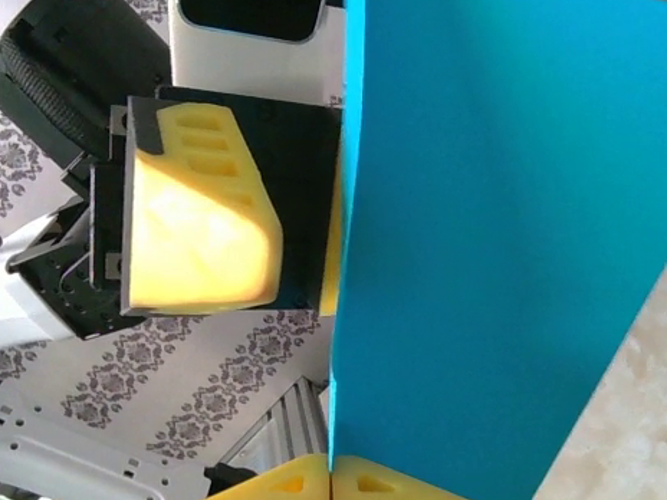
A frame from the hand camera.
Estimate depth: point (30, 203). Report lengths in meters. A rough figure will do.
0.67 m
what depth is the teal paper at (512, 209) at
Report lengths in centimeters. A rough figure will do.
10 cm
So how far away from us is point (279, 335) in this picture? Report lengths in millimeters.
786 mm
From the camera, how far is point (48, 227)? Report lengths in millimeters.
304 mm
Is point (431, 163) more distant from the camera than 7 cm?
yes
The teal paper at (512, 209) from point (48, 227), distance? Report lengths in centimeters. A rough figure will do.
27 cm
